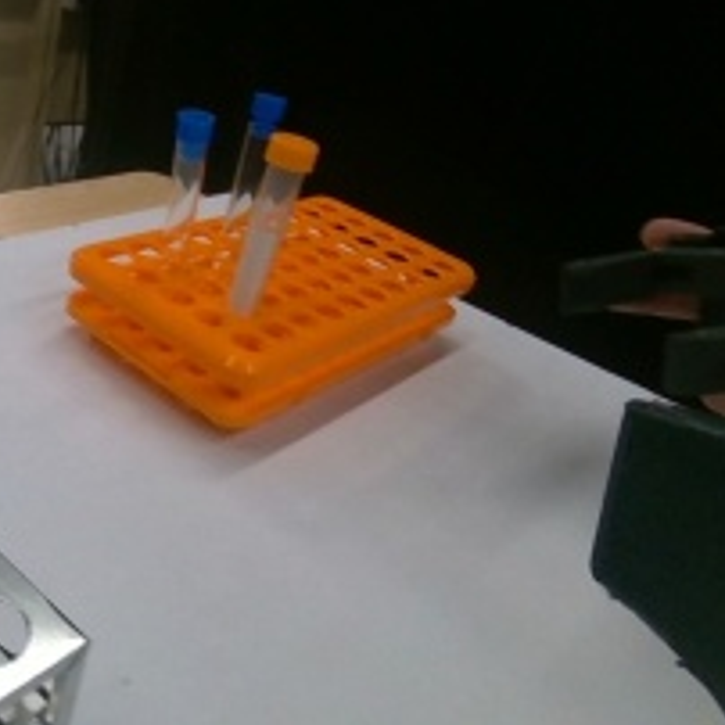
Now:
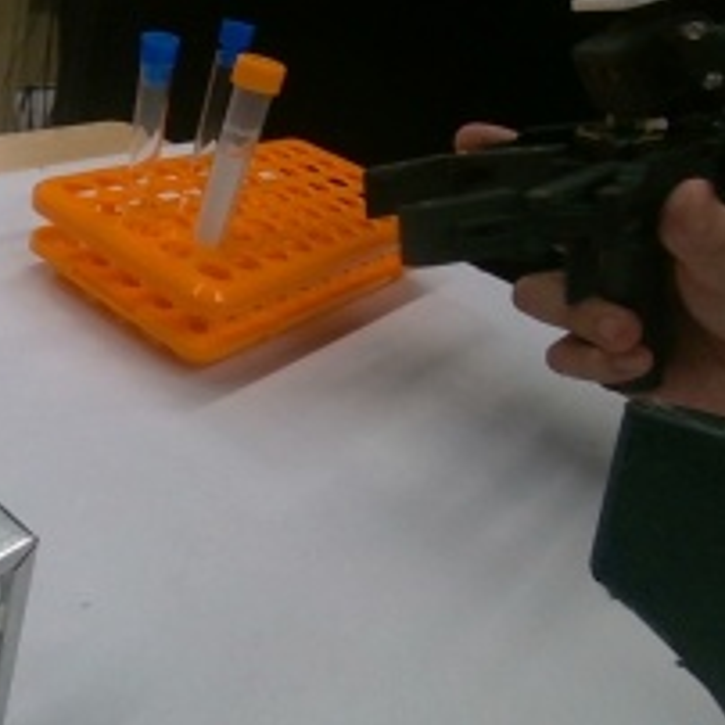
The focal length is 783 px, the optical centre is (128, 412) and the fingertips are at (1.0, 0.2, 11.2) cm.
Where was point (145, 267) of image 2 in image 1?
[179, 336]
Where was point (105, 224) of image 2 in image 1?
[141, 292]
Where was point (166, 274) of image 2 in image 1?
[201, 344]
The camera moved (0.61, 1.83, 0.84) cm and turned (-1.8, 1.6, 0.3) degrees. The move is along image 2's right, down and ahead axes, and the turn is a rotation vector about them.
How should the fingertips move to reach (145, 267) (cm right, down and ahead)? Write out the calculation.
Same point in image 1: (179, 336)
Lens distortion: small
Without the rotation = (179, 336) rotated by (1.8, -1.6, -0.3) degrees = (157, 311)
Disparity in y = 311 − 267 = 44 px
Pixels from centre = 311 − 412 = -101 px
Depth = (focal length × move down − pixels from centre × move ahead) ÷ disparity = (783 × 1.83 − (-101) × 0.84) ÷ 44 = (1432.89 − (-84.84)) ÷ 44 = 1517.73 ÷ 44 = 34.5 cm
Right of the camera = (x − centre x) × depth ÷ focal length = (145 − 128) × 34.5 ÷ 783 = 0.7 cm
Down from the camera = (y − centre y) × depth ÷ focal length = (267 − 412) × 34.5 ÷ 783 = -6.4 cm
From the fingertips = (right, down, depth) − fingertips = (0.7, -6.4, 34.5) − (1.0, 0.2, 11.2) = (-0.3, -6.6, 23.3) cm
Would the fingertips close on that exact spot? no
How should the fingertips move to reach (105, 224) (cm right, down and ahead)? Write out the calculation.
Same point in image 1: (141, 292)
Lens distortion: small
Without the rotation = (141, 292) rotated by (1.8, -1.6, -0.3) degrees = (118, 267)
Disparity in y = 267 − 224 = 43 px
Pixels from centre = 267 − 412 = -145 px
Depth = (focal length × move down − pixels from centre × move ahead) ÷ disparity = (783 × 1.83 − (-145) × 0.84) ÷ 43 = (1432.89 − (-121.8)) ÷ 43 = 1554.69 ÷ 43 = 36.2 cm
Right of the camera = (x − centre x) × depth ÷ focal length = (105 − 128) × 36.2 ÷ 783 = -1.1 cm
Down from the camera = (y − centre y) × depth ÷ focal length = (224 − 412) × 36.2 ÷ 783 = -8.7 cm
From the fingertips = (right, down, depth) − fingertips = (-1.1, -8.7, 36.2) − (1.0, 0.2, 11.2) = (-2.1, -8.9, 25.0) cm
Would the fingertips close on that exact spot? no
